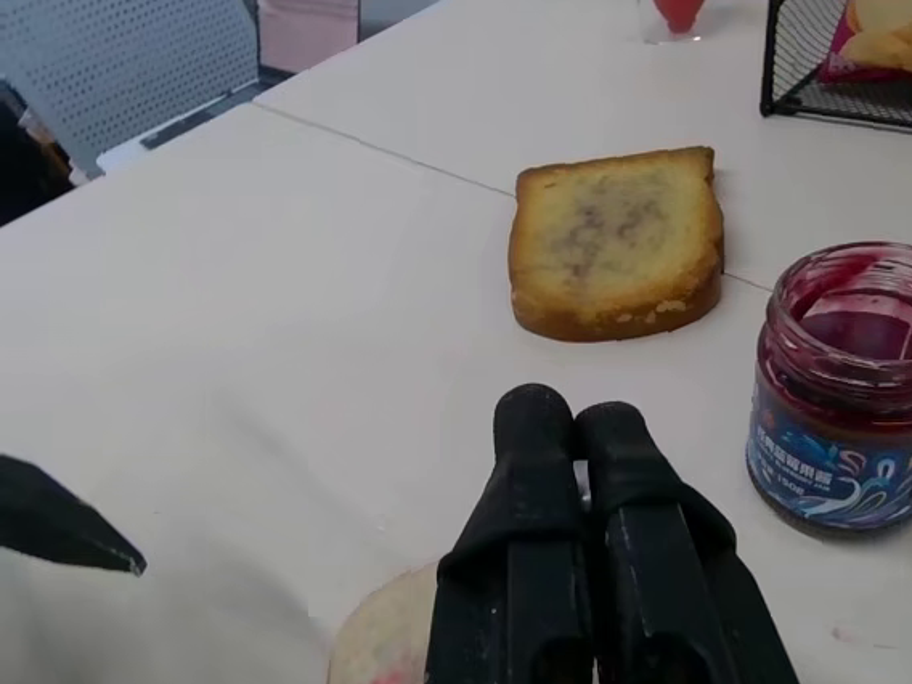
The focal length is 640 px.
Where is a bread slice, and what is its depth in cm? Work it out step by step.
Location: (615, 236)
Edges: (509, 258), (721, 236)
Apparent size = √((721 − 509)² + (258 − 236)²) = 213 px
Real size ≈ 10.1 cm
Depth = focal length × real size ÷ apparent size = 640 × 10.1 ÷ 213 = 30.3 cm
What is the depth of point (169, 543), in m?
0.258
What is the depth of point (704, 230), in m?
0.298
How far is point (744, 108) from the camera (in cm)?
40.6
